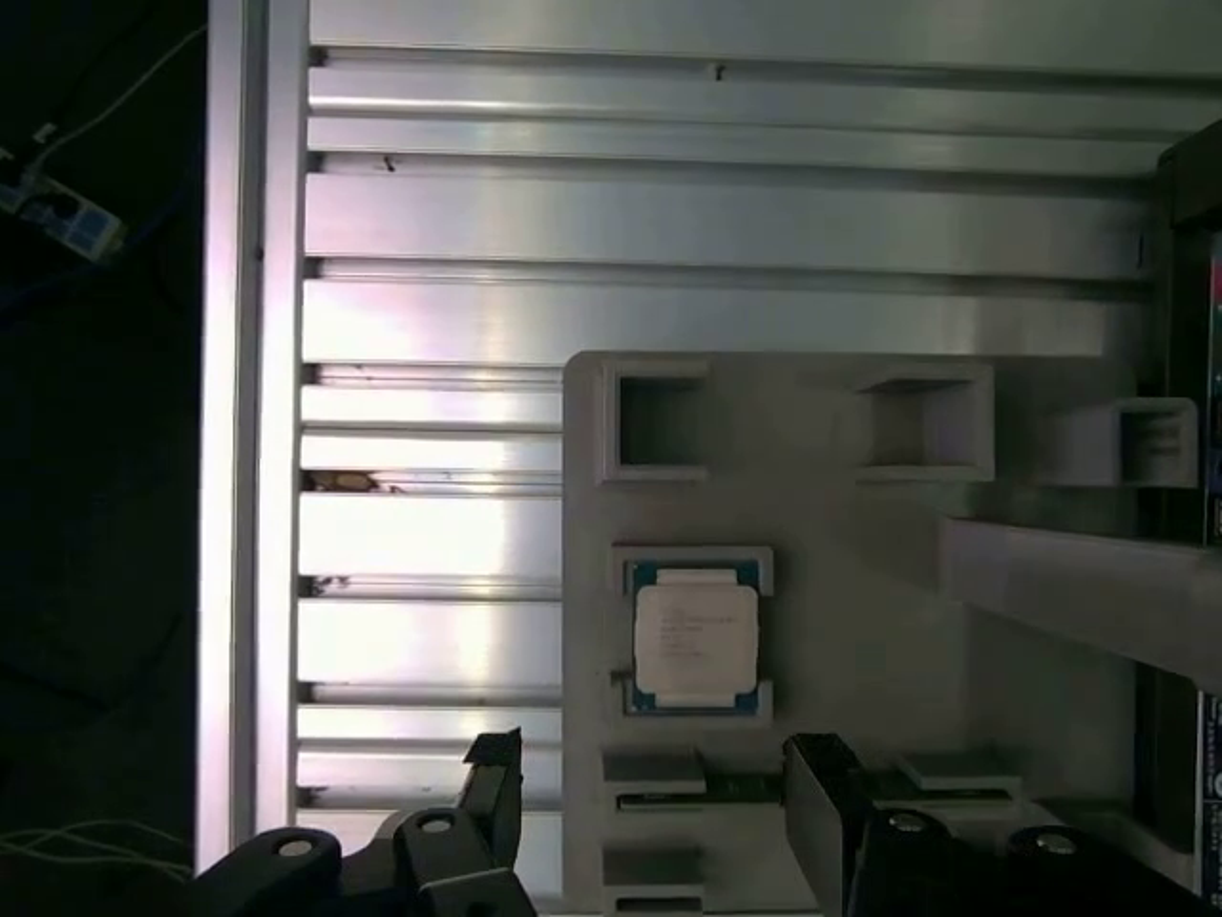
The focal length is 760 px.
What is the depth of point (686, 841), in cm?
27.9
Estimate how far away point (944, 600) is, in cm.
28.2
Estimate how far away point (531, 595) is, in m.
0.28
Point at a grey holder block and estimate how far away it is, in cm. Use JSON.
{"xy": [930, 409], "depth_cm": 27.5}
